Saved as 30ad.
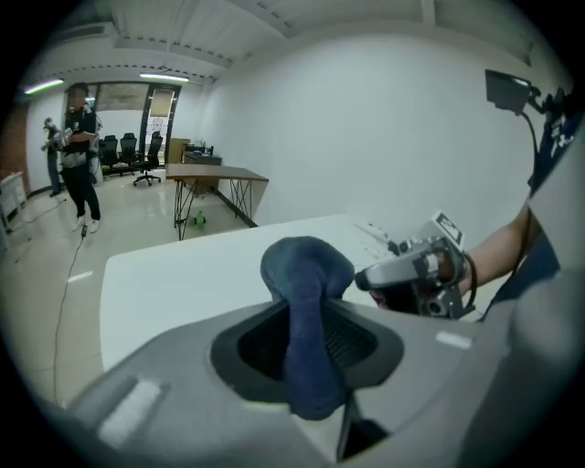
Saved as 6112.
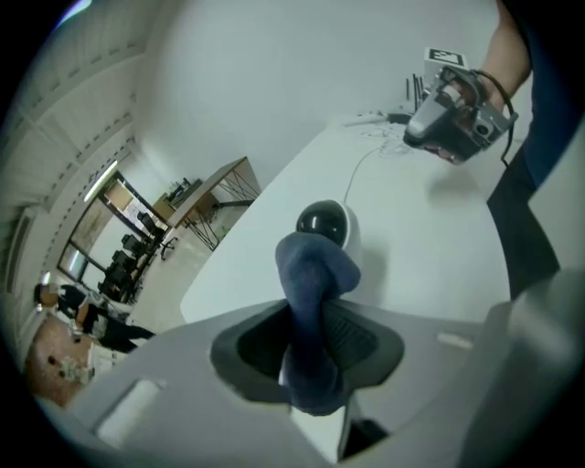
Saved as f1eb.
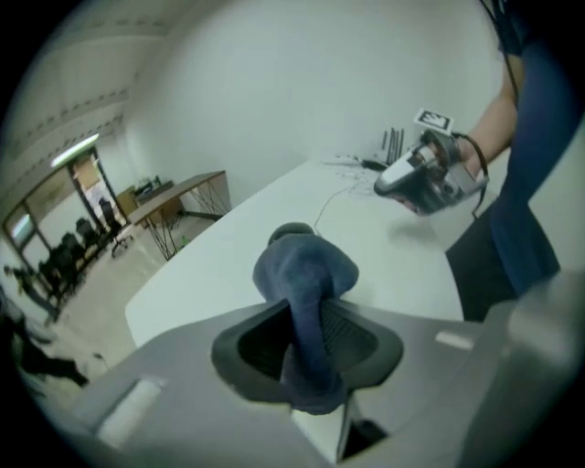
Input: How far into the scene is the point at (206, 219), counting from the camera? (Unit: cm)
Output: 194.7 cm
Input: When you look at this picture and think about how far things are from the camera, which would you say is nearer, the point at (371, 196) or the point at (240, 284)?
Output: the point at (240, 284)
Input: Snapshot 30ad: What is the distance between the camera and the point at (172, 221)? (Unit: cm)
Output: 141.0 cm
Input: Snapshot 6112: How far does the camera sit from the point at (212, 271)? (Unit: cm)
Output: 30.4 cm
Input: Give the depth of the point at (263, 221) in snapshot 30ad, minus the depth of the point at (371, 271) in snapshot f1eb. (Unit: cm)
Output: 143.9 cm
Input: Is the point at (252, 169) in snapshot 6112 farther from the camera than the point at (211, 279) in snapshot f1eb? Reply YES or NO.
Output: YES
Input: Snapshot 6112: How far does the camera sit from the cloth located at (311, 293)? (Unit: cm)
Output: 8.4 cm
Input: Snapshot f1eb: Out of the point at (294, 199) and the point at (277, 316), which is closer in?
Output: the point at (277, 316)
